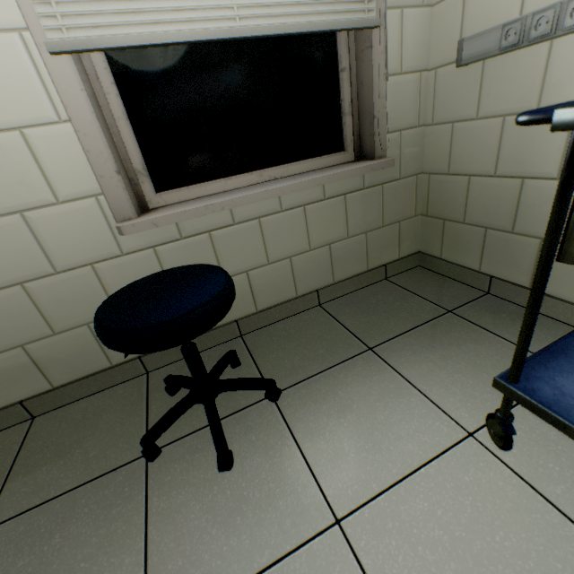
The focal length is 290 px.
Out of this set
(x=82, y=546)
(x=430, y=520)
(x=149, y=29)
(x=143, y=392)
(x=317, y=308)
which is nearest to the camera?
(x=430, y=520)

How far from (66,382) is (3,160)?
0.95 meters

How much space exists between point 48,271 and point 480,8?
2067 mm

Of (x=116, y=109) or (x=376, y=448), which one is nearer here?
(x=376, y=448)

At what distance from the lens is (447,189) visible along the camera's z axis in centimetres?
160

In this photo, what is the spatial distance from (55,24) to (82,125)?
0.27 m

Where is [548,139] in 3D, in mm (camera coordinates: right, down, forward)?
(1030, -581, 1131)

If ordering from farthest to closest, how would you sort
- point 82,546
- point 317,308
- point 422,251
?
1. point 422,251
2. point 317,308
3. point 82,546

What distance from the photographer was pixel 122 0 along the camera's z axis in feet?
3.02

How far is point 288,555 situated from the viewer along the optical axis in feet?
2.40

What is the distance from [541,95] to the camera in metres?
1.11

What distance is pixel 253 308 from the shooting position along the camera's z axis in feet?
5.21

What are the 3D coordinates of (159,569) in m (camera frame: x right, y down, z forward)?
(-0.34, 0.74, 0.75)

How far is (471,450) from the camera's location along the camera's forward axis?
2.88 ft

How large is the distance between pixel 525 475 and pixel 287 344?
0.97m

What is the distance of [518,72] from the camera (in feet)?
3.76

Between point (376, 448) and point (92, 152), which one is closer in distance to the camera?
point (376, 448)

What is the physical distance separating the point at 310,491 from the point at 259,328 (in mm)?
891

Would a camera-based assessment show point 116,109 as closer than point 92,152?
No

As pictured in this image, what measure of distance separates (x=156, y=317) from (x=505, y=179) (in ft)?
5.15

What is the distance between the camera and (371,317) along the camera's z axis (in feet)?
5.10

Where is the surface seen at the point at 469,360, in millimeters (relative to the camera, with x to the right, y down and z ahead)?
(751, 304, 1181)

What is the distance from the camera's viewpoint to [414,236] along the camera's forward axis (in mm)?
1876
